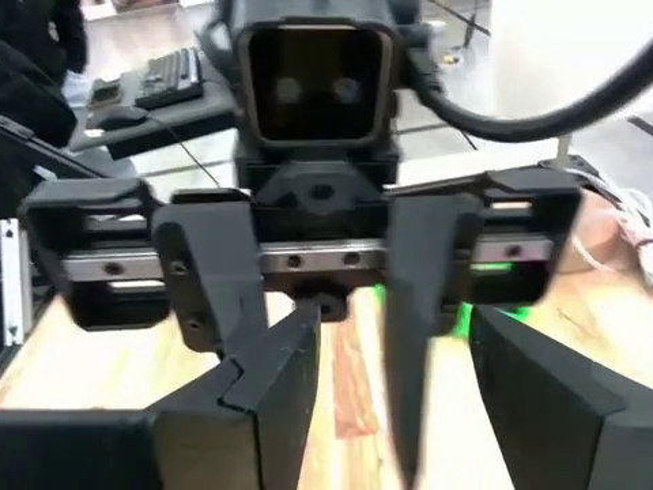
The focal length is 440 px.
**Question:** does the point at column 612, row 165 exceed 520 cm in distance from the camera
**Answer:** no

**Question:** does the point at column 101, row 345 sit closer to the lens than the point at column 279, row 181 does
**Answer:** no

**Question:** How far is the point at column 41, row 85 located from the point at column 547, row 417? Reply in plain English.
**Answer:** I get 107.6 cm.

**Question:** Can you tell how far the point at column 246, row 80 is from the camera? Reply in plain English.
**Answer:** Roughly 13.8 cm from the viewpoint.

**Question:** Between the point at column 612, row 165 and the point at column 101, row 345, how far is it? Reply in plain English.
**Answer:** Roughly 260.6 cm.

